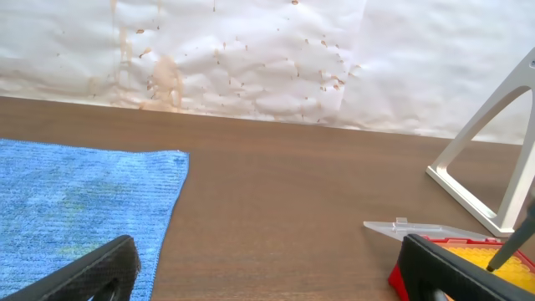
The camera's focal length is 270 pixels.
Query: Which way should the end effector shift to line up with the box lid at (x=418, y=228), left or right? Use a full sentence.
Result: To center on the box lid at (x=418, y=228), the arm must translate right.
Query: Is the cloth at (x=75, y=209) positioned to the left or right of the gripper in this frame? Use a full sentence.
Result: The lateral correction needed for the cloth at (x=75, y=209) is to the left.
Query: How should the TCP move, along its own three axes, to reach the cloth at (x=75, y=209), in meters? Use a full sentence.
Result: In the gripper's own frame, the offset from the fingertips to the cloth at (x=75, y=209) is 0.229 m left, 0.127 m down and 0.166 m forward.
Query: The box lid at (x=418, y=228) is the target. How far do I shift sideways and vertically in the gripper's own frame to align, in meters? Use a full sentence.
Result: The sideways and vertical offset from the gripper's axis to the box lid at (x=418, y=228) is 0.201 m right and 0.186 m down.
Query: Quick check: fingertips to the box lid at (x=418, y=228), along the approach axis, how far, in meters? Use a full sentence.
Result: The forward offset of the box lid at (x=418, y=228) from the gripper's fingertips along the gripper's pointing direction is 0.226 m.
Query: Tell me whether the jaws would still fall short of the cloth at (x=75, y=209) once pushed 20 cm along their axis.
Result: no
